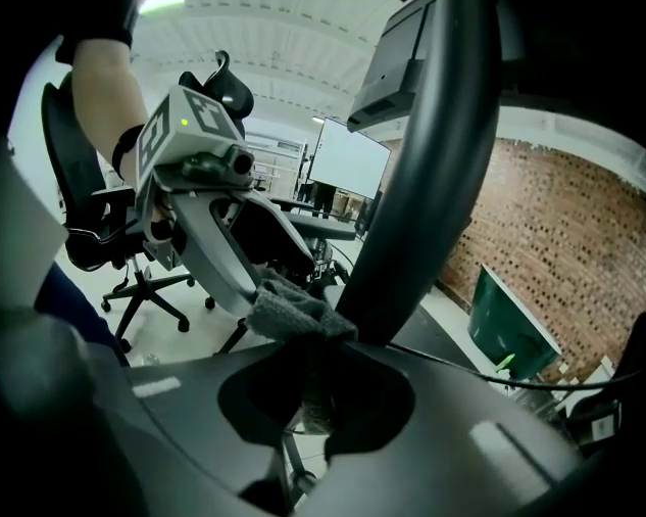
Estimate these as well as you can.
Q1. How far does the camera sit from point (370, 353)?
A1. around 7.2 cm

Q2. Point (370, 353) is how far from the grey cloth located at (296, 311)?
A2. around 5.1 cm

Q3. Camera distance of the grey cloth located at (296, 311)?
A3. around 9.6 cm

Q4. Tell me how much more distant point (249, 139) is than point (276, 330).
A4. around 348.2 cm

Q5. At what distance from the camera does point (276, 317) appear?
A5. around 8.9 cm

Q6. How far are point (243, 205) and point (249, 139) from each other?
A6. around 524.5 cm

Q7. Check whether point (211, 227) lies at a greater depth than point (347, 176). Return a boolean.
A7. false

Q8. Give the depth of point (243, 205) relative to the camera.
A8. around 13.9 cm

